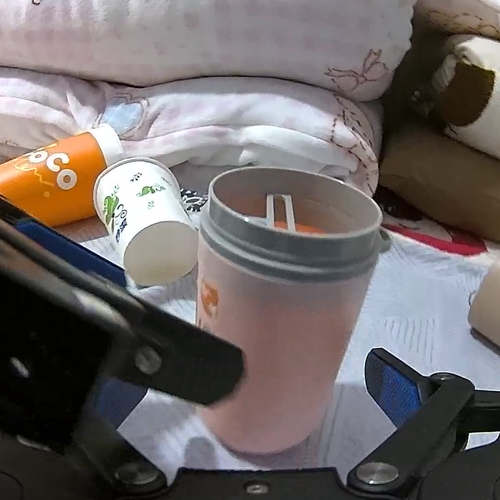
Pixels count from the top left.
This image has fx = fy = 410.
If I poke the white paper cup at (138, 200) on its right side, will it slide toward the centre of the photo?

no

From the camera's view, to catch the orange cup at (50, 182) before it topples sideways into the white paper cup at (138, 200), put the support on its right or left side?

right

